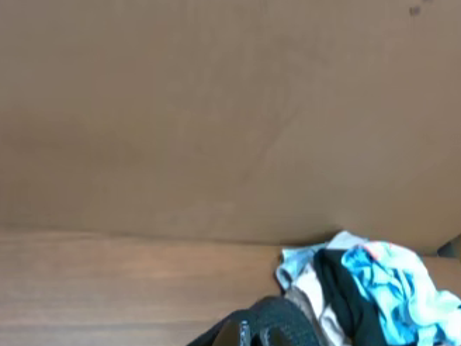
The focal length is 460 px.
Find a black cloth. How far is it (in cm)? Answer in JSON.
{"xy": [356, 310], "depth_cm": 73.4}
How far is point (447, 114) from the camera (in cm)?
70.6
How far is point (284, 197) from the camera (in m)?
0.789
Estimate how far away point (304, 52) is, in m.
0.543
